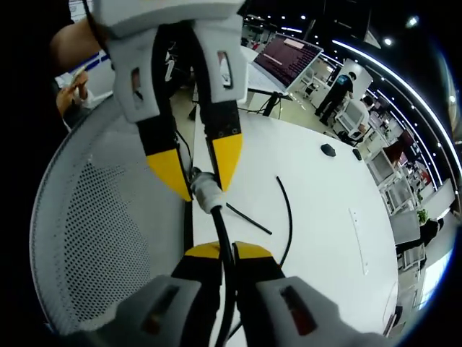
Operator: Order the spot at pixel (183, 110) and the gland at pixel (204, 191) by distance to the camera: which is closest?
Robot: the gland at pixel (204, 191)
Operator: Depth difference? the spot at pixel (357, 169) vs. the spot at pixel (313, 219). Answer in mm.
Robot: 296 mm
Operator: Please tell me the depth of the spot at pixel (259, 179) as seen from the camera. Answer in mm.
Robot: 404 mm
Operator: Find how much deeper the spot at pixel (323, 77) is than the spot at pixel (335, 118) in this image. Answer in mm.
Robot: 1931 mm
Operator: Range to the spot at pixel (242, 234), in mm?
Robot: 305 mm
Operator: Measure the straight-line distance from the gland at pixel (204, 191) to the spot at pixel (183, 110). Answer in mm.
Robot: 1818 mm
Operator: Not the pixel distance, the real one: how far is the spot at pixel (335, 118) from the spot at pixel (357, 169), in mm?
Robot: 2181 mm
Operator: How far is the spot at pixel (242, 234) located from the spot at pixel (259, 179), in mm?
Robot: 160 mm
